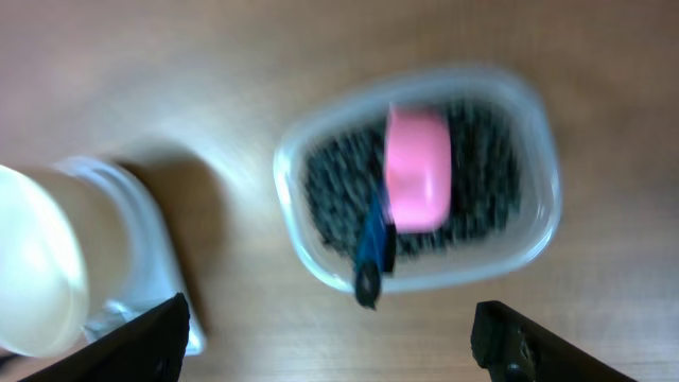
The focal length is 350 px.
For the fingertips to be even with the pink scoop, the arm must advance one hundred seven millimetres.
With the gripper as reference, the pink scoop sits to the right.
